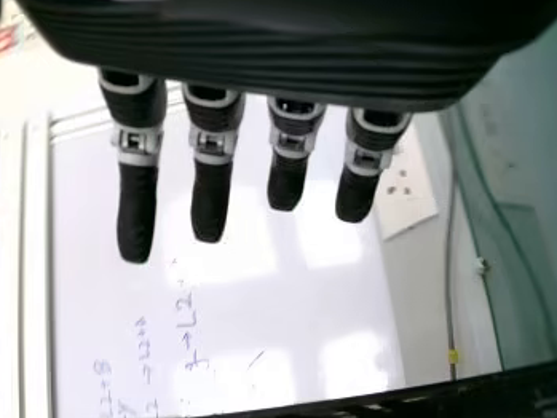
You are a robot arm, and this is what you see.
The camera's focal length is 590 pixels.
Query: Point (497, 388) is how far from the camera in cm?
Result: 16.0
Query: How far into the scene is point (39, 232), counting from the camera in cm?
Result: 77.1
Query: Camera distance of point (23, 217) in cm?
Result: 78.9
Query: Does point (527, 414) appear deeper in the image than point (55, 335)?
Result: no
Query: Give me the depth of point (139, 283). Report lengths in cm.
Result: 70.6
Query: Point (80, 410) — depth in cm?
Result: 66.2
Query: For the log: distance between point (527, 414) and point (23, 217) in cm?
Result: 76.6
